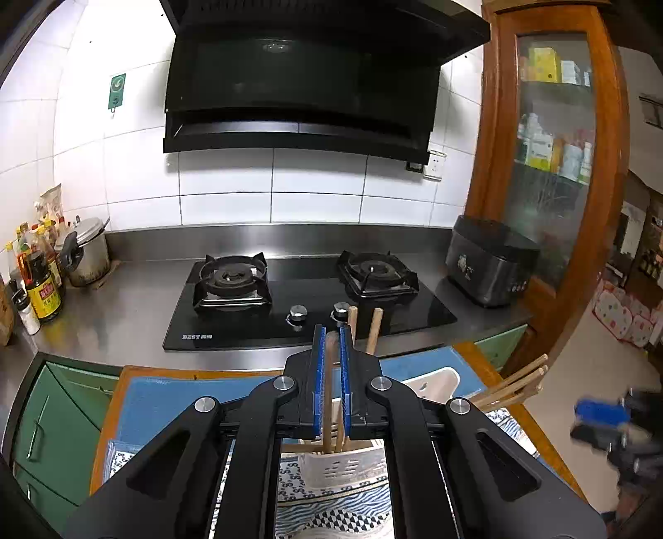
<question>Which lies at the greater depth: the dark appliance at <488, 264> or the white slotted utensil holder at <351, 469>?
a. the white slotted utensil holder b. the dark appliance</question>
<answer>b. the dark appliance</answer>
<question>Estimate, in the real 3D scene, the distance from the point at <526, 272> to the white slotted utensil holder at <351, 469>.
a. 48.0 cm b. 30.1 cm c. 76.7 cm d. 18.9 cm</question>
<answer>c. 76.7 cm</answer>
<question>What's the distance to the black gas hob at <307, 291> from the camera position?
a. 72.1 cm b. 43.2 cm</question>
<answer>a. 72.1 cm</answer>
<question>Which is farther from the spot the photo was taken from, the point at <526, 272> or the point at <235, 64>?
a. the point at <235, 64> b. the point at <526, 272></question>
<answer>b. the point at <526, 272></answer>
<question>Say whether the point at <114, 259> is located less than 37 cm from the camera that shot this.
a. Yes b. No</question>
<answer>b. No</answer>
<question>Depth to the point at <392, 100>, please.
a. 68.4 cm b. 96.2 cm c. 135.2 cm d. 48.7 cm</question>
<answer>a. 68.4 cm</answer>
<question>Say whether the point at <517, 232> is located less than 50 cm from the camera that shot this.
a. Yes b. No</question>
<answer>b. No</answer>
